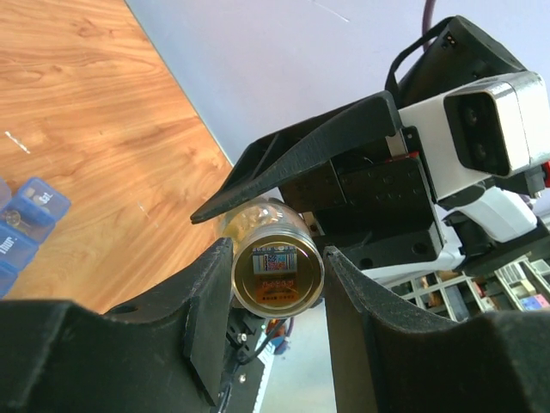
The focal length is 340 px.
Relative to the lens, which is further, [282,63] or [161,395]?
[282,63]

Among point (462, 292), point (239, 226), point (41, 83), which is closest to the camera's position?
point (239, 226)

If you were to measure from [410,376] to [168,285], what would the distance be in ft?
0.21

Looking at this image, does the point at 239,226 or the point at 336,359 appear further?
the point at 239,226

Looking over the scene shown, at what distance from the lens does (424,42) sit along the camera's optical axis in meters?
0.24

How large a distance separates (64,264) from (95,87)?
0.26 meters

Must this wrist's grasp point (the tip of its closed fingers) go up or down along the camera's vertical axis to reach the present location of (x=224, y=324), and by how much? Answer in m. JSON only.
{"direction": "down", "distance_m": 0.025}

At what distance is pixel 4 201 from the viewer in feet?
0.87

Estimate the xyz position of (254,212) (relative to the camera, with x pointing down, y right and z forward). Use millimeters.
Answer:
(2, -13, 176)

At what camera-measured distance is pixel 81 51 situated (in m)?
0.45

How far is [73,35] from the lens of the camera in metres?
0.45

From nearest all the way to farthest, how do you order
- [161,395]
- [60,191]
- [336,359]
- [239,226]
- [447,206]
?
[161,395] → [336,359] → [239,226] → [447,206] → [60,191]

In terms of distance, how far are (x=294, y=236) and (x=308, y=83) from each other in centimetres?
61.9

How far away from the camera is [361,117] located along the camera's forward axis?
17.2cm

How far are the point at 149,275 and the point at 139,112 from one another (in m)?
0.26

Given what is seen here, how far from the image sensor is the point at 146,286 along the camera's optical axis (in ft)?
1.24

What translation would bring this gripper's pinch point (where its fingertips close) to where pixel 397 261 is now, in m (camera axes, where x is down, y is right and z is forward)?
(0.012, 0.070, 0.048)

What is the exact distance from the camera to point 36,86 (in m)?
0.37

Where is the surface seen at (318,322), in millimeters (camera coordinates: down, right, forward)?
(245, 83, 731)

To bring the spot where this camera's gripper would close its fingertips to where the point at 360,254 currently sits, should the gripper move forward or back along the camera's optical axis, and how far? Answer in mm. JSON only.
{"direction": "forward", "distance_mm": 50}

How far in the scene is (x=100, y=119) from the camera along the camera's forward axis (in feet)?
1.40

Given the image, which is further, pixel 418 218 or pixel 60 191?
pixel 60 191

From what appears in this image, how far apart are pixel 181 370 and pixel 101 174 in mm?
379

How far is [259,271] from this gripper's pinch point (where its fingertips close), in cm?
1.5

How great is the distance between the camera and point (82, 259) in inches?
12.86

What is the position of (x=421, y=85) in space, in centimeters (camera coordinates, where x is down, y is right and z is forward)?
(-8.5, 9.7, 23.0)

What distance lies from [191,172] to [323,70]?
0.34 m
